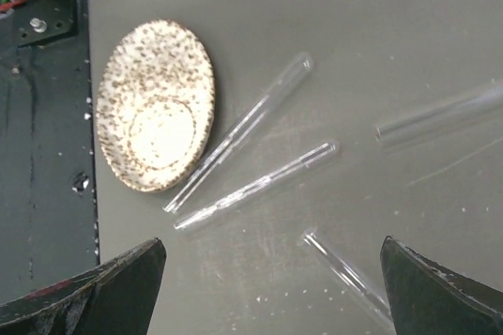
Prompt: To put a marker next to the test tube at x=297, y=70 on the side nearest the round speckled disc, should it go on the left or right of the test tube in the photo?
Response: left

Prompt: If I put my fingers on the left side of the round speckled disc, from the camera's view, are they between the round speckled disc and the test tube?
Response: no

